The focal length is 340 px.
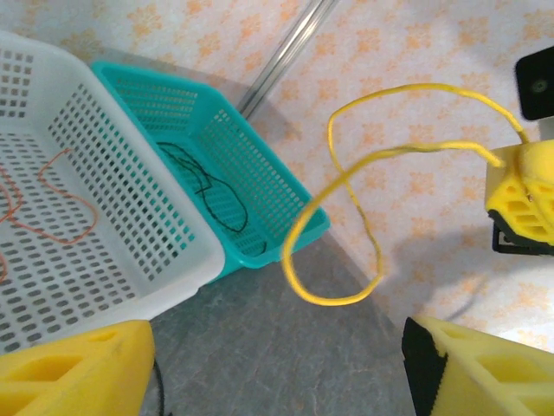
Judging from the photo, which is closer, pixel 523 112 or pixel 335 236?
pixel 523 112

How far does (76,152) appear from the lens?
41.5 centimetres

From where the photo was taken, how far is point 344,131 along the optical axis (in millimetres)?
746

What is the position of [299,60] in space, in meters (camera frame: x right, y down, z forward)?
(0.062, -0.336, 0.769)

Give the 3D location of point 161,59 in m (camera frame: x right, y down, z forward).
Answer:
(-0.188, -0.252, 0.571)

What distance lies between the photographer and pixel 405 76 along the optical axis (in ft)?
2.189

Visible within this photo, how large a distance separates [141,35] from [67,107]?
17.5 centimetres

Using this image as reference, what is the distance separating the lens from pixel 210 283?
0.455 m

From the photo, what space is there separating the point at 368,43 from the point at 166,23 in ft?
1.312

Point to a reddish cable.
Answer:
[93, 214]

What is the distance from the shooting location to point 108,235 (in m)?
0.393

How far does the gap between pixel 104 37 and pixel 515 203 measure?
52.9cm

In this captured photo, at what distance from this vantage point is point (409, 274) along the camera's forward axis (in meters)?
0.724

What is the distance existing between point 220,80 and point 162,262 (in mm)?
478

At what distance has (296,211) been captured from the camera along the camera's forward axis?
584 mm

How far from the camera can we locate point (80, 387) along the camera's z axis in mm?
62

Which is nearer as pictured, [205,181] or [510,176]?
[510,176]

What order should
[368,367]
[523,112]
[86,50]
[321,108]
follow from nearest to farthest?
[523,112] < [86,50] < [368,367] < [321,108]
